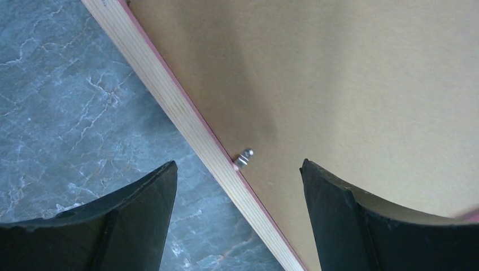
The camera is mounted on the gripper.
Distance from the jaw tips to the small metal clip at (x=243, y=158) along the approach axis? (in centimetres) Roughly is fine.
Looks like 2 cm.

